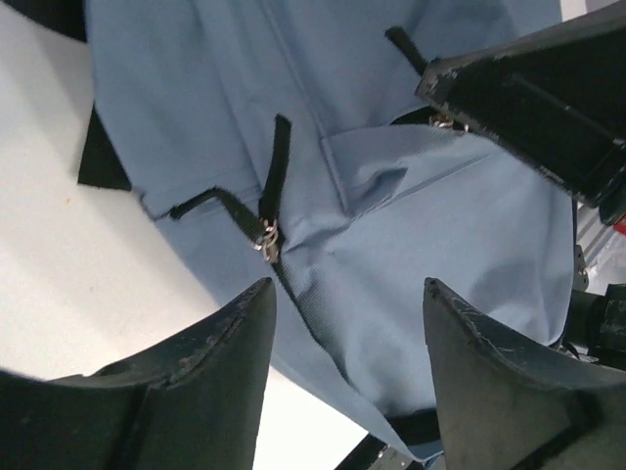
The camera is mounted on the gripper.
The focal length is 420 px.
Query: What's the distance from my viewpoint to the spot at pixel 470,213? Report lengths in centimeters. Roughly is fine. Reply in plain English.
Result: The spot at pixel 470,213 sits 28 cm from the camera.
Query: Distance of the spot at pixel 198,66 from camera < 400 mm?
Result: yes
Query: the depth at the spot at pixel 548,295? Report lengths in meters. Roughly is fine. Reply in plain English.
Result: The spot at pixel 548,295 appears at a camera distance of 0.32 m.
